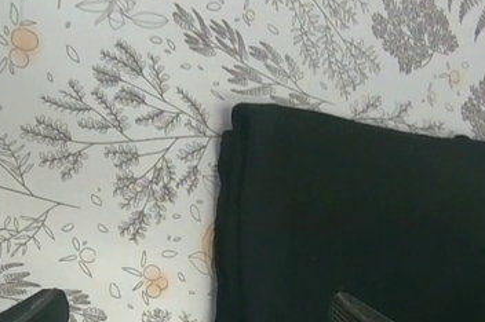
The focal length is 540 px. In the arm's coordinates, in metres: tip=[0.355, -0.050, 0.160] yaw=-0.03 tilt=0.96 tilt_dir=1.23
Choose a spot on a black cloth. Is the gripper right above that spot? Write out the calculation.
Black cloth: at (412, 223)
Going straight down, the gripper lands at: (82, 276)
Offset right in the picture ≈ 0.211 m
Offset up in the picture ≈ 0.032 m
Picture right, in the arm's axes = (cos(yaw), sin(yaw)) = (cos(-0.03), sin(-0.03)) = (1.000, -0.030)
Picture up, in the arm's axes = (-sin(yaw), cos(yaw)) = (0.030, 1.000)
Move = offset right * picture right + offset up * picture up = 0.211 * (1.000, -0.030) + 0.032 * (0.030, 1.000) = (0.212, 0.026) m
Goal = tip + move = (0.355, -0.050) + (0.212, 0.026) = (0.567, -0.024) m
Distance to move = sqrt(0.212^2 + 0.026^2) = 0.214 m
Lined up (within 0.02 m)? 0.214 >= 0.02, so no
